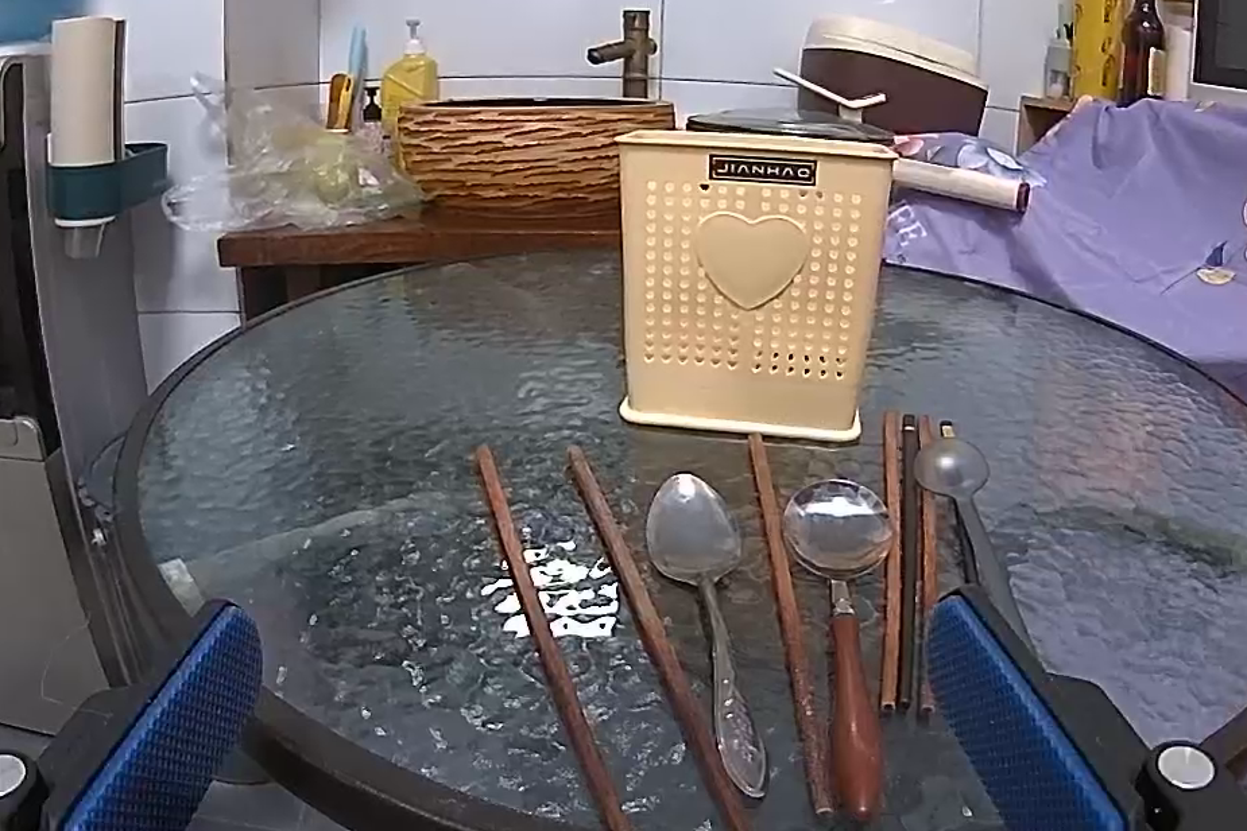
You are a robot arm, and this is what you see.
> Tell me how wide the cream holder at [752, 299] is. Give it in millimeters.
around 131 millimeters
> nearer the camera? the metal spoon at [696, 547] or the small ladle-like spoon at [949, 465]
the metal spoon
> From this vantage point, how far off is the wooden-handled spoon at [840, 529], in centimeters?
around 31.7 centimeters
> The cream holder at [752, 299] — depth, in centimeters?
around 42.1 centimeters
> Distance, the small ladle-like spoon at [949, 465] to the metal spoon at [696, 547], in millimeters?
around 140 millimeters
